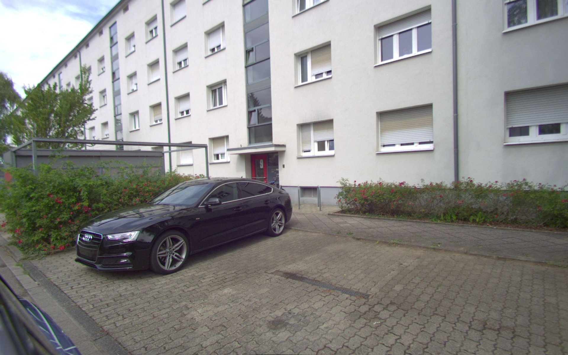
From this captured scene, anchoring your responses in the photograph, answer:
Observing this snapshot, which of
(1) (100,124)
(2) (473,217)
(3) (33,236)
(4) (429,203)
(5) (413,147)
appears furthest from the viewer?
(1) (100,124)

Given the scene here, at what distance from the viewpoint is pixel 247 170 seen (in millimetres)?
14318

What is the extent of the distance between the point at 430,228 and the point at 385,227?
1005 millimetres

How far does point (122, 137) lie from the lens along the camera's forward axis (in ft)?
83.5

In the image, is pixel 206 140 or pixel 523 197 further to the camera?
pixel 206 140

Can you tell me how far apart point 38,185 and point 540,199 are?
1114 centimetres

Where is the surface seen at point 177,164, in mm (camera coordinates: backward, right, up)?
(-18397, -6328, 694)

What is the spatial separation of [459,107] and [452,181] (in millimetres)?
2022

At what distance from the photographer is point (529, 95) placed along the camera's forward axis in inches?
295

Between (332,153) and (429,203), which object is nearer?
(429,203)

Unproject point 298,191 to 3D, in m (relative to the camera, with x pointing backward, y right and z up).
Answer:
(-10.61, 0.70, -0.53)

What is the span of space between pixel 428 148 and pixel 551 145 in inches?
111

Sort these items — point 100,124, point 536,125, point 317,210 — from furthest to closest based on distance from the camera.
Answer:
point 100,124, point 317,210, point 536,125

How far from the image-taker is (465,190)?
7.65m

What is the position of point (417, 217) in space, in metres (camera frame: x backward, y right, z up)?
(-7.86, 3.67, -1.07)

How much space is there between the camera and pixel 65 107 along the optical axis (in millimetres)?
17884

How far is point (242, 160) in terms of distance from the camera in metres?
14.3

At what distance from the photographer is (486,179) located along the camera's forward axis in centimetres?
793

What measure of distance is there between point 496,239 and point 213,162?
13269mm

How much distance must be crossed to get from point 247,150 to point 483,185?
8702 millimetres

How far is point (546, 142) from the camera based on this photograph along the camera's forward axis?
7.32m

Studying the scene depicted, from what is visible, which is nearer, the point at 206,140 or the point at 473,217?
the point at 473,217

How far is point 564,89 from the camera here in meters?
7.08
